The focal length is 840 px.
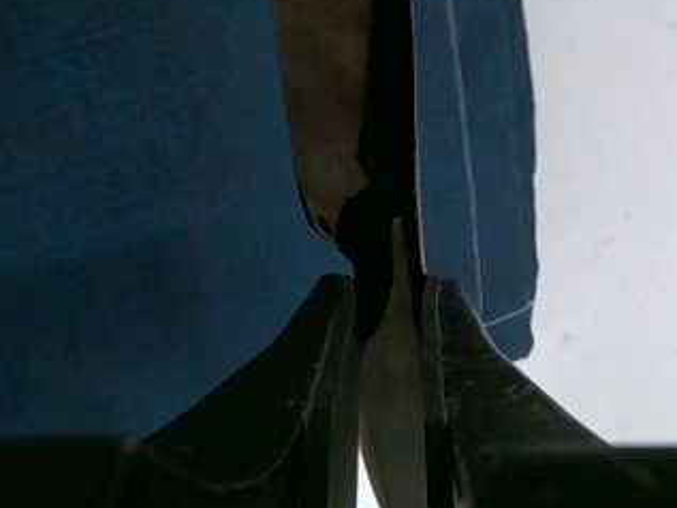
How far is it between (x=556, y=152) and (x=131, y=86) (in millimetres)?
128

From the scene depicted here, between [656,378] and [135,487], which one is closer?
[135,487]

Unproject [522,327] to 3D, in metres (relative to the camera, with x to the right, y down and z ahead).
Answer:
(0.058, 0.023, 0.261)

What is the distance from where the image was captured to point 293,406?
0.089 meters

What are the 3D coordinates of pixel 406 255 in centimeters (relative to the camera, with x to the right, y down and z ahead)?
(1.1, 0.0, 13.7)

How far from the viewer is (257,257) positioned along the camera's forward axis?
20.9 cm

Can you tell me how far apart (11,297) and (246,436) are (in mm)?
120

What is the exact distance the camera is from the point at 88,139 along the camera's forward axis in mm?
178

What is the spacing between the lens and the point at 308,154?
0.129 meters

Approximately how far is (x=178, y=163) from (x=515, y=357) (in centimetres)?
12.9

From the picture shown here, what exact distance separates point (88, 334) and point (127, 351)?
1.1cm

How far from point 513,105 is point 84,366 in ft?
0.418

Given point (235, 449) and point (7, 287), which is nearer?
point (235, 449)

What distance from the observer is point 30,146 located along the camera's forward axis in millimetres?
173

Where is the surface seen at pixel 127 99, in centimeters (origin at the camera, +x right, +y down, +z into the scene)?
(-4.4, -3.2, 17.8)

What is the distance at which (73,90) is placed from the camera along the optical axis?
17.2 centimetres

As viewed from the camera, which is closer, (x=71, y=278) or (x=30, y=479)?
(x=30, y=479)

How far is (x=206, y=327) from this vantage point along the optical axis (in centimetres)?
21.0

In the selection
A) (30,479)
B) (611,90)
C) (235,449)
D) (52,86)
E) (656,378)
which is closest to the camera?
(30,479)

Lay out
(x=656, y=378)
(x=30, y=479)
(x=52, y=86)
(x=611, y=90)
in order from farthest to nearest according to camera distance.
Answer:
(x=656, y=378) > (x=611, y=90) > (x=52, y=86) > (x=30, y=479)

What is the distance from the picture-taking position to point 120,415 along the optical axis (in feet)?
0.684

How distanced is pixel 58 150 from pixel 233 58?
41 millimetres

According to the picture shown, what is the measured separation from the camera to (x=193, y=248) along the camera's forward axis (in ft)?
0.654
